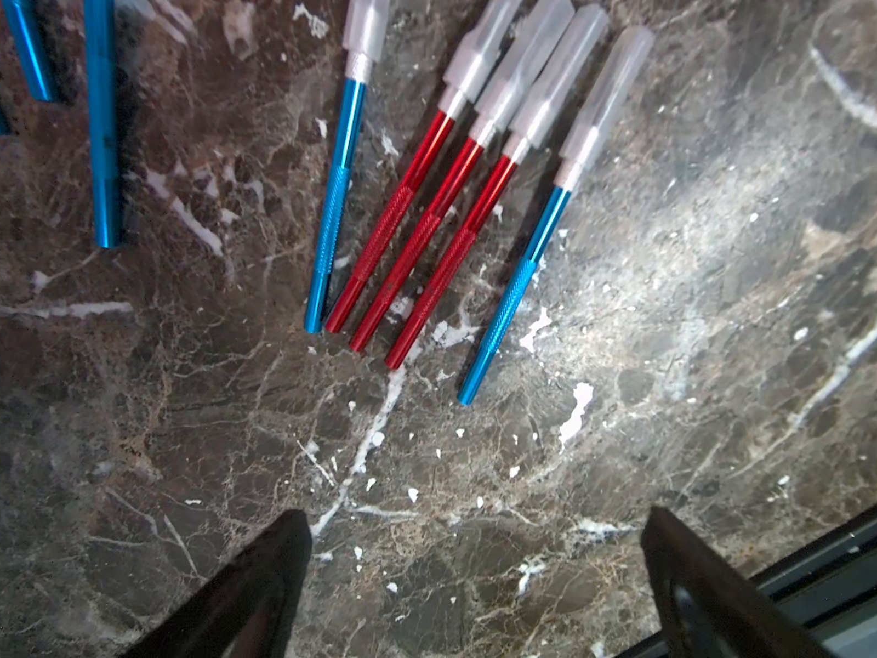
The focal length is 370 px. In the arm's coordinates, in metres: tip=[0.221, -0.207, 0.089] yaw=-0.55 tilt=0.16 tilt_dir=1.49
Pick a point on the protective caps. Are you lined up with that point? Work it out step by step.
Protective caps: pixel (527, 74)
Spot straight below the gripper: (486, 378)
Offset right in the image ≈ 0.014 m
Offset up in the image ≈ 0.112 m
Image right, in the arm's axes = (cos(yaw), sin(yaw)) = (cos(-0.55), sin(-0.55)) = (0.853, -0.523)
Image up, in the arm's axes = (-sin(yaw), cos(yaw)) = (0.523, 0.853)
Move = offset right × image right + offset up × image up = 0.014 × (0.853, -0.523) + 0.112 × (0.523, 0.853) = (0.071, 0.088) m
Target = tip + move = (0.221, -0.207) + (0.071, 0.088) = (0.292, -0.119) m
Distance to move = √(0.071² + 0.088²) = 0.113 m
Lined up (within 0.02 m)? 0.113 ≥ 0.02, so no
